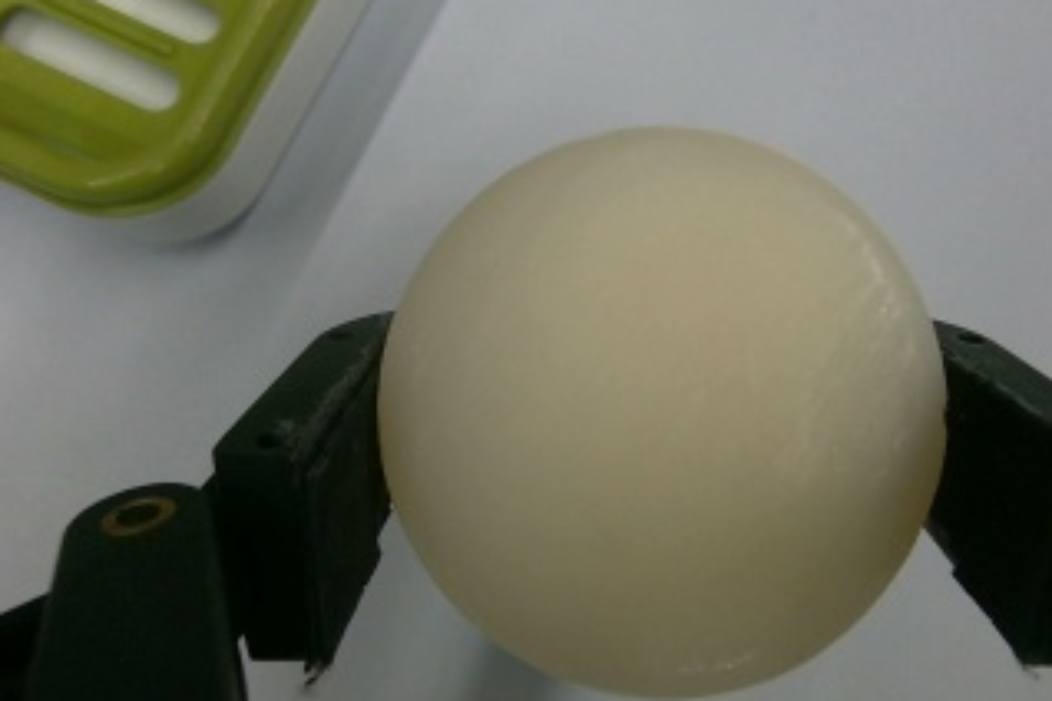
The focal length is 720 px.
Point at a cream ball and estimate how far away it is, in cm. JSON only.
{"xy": [663, 391], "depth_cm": 7.3}
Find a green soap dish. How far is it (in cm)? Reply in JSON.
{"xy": [110, 47], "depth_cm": 15.8}
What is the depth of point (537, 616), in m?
0.074
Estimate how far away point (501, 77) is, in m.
0.170
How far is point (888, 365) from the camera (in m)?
0.076
